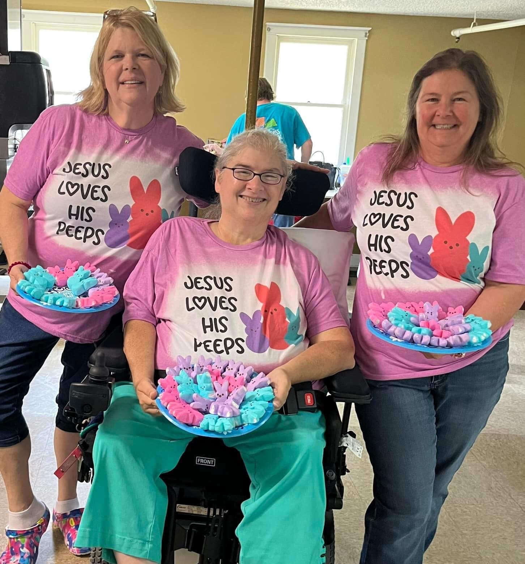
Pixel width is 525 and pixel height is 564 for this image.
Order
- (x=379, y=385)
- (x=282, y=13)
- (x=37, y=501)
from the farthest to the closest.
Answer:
(x=282, y=13)
(x=37, y=501)
(x=379, y=385)

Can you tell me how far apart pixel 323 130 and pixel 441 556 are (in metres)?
5.17

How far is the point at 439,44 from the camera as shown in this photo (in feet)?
19.1

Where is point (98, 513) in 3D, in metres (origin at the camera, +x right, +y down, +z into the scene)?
(-0.35, 0.49, 1.15)

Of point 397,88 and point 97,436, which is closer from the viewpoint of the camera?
point 97,436

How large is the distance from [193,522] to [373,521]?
18.4 inches

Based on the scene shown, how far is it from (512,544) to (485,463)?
50 centimetres

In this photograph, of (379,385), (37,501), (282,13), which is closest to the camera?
(379,385)

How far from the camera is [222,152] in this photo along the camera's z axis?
154 centimetres

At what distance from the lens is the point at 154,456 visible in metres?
1.22

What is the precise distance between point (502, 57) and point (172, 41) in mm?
3578

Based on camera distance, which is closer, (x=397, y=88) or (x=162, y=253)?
(x=162, y=253)

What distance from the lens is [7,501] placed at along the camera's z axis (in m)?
1.83

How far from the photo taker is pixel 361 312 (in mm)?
1446

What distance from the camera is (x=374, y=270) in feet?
4.56

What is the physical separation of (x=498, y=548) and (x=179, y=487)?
1216mm

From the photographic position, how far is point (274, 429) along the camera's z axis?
128 cm

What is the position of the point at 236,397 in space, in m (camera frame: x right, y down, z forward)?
(-0.05, 0.24, 1.12)

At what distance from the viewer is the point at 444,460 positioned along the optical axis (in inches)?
55.6

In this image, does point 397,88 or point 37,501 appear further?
point 397,88

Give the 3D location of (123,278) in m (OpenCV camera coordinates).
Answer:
(-0.39, -0.01, 1.52)

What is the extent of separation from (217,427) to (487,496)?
1.54 metres

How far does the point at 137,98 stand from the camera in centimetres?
144
